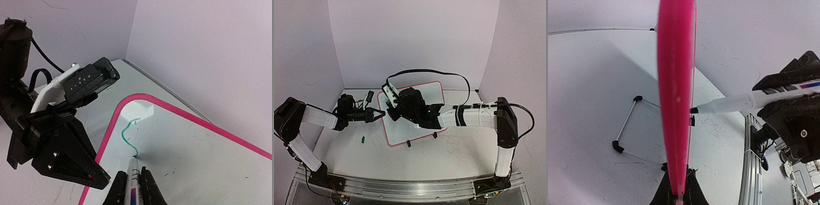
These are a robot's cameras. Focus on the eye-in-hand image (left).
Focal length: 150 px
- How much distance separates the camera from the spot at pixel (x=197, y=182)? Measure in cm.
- 12.8 centimetres
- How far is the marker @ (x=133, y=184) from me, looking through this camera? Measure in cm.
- 7.3 centimetres
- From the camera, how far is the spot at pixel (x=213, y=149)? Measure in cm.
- 12.4 centimetres
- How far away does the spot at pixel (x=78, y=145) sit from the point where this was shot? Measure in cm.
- 13.8 centimetres
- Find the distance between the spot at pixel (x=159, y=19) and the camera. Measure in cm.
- 53.7 centimetres
